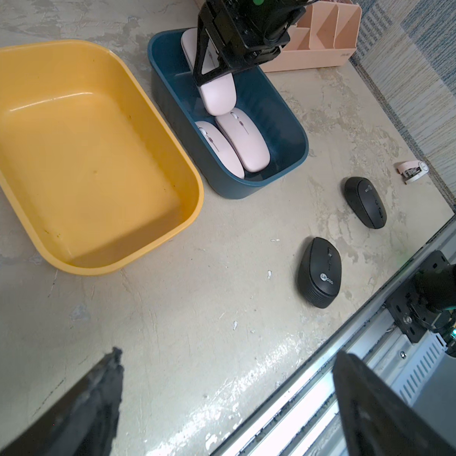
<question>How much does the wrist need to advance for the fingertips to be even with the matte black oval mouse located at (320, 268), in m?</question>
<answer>~0.223m.</answer>
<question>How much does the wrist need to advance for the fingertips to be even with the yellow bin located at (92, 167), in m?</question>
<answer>~0.237m.</answer>
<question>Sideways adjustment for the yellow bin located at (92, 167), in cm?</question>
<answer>Left: 17.0cm.</answer>
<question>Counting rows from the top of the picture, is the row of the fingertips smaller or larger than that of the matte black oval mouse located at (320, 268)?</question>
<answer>Larger.</answer>
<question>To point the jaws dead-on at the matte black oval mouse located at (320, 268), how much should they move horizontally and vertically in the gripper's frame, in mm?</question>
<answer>Right: 117mm, down: 124mm.</answer>
